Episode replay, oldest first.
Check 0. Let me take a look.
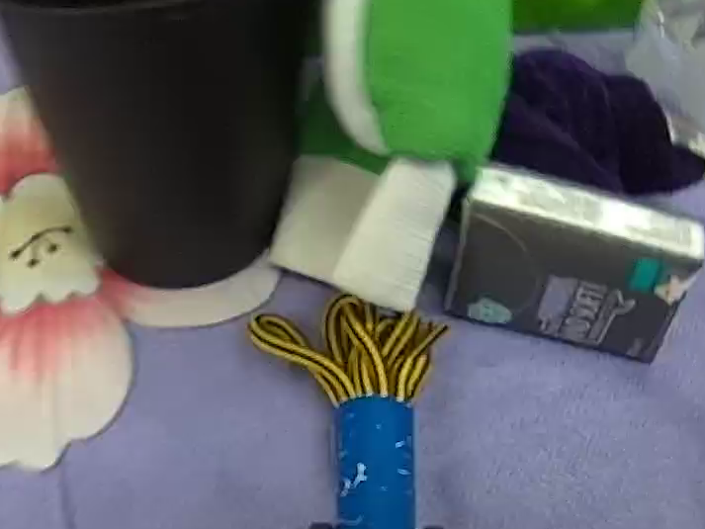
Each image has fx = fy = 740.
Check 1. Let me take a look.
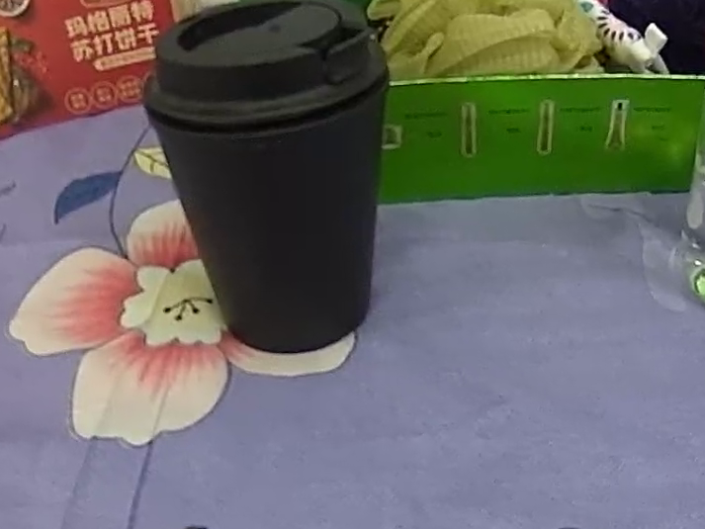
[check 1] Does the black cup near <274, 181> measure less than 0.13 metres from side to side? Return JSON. {"result": true}
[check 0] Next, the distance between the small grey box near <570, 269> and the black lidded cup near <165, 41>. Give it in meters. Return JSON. {"result_m": 0.114}
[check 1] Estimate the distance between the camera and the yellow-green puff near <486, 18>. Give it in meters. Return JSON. {"result_m": 0.308}
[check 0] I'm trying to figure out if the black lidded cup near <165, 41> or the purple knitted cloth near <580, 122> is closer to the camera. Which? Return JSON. {"result": "black lidded cup"}
